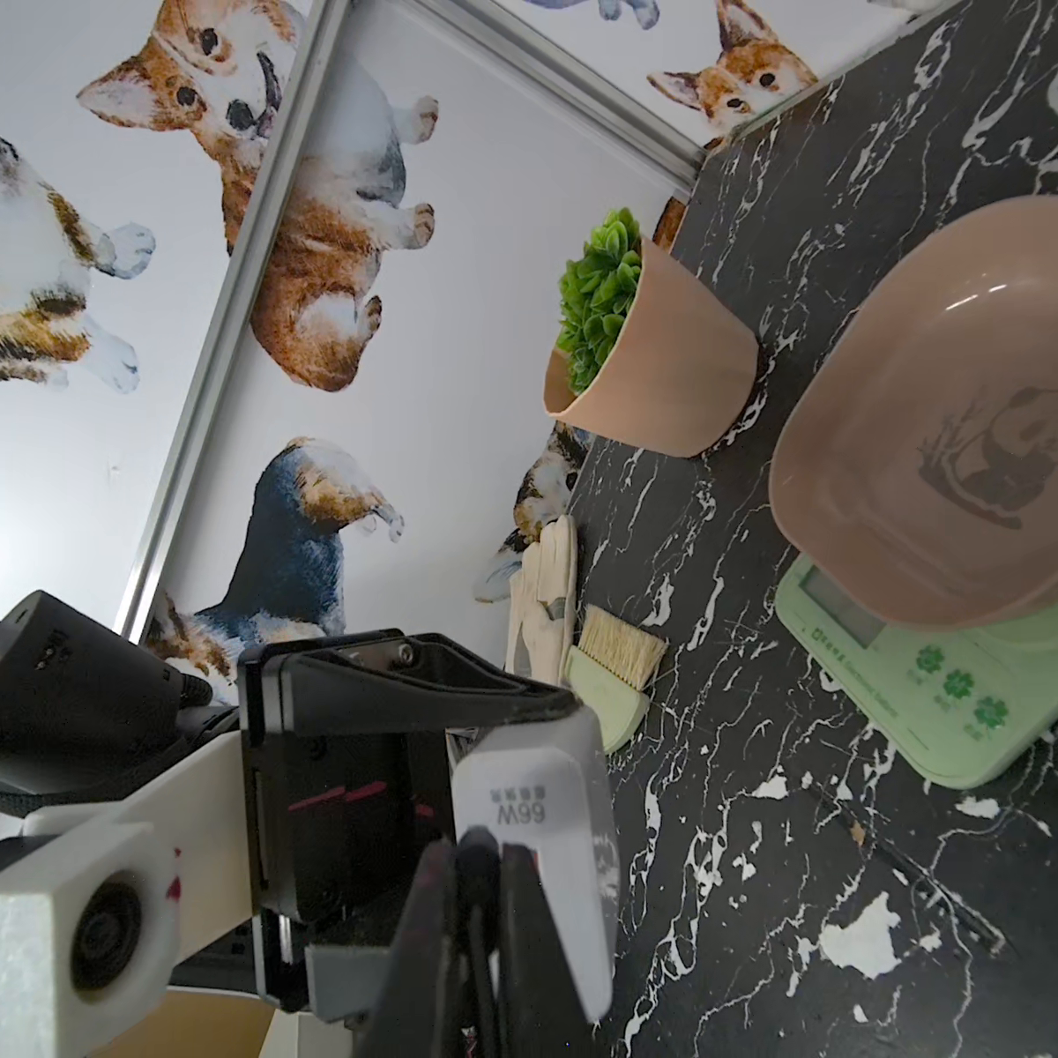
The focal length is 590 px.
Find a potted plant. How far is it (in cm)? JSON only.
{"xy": [651, 365], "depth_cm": 40.4}
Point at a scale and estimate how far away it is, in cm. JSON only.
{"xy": [968, 692], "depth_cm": 23.0}
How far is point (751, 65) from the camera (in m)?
0.539
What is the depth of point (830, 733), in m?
0.302
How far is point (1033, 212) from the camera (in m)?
0.217
